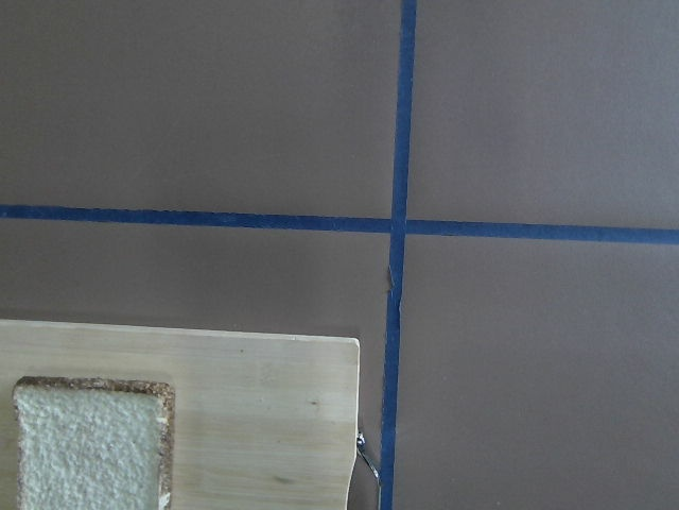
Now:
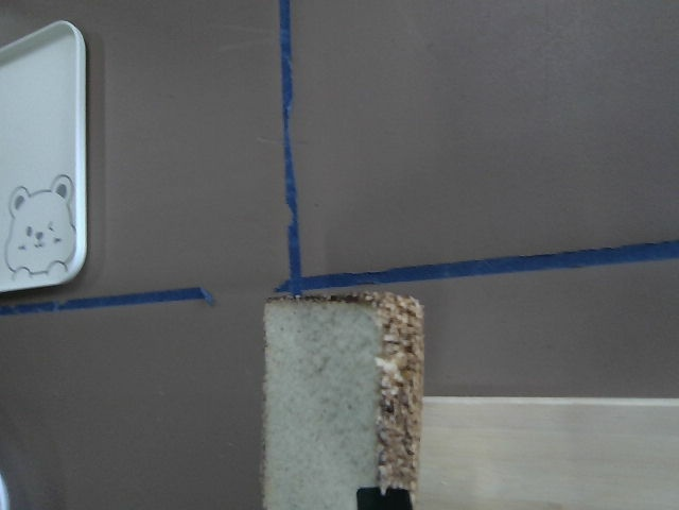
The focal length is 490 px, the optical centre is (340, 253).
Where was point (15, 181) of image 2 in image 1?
out of view
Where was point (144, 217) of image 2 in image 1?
out of view
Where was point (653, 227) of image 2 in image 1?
[160, 198]
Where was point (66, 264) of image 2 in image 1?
out of view
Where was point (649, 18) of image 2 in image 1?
[183, 25]
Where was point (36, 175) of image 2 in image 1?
out of view
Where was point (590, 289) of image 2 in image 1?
[111, 241]
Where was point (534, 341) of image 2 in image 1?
[66, 278]
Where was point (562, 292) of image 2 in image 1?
[92, 241]
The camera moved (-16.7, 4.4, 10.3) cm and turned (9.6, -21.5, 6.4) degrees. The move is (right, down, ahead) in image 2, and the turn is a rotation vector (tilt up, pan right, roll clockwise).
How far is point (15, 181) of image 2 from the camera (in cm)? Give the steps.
Same point in image 1: out of view, so can't triangulate
Estimated depth ≈ 51.9 cm
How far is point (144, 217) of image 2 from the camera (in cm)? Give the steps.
Same point in image 1: out of view, so can't triangulate
Estimated depth ≈ 43.9 cm
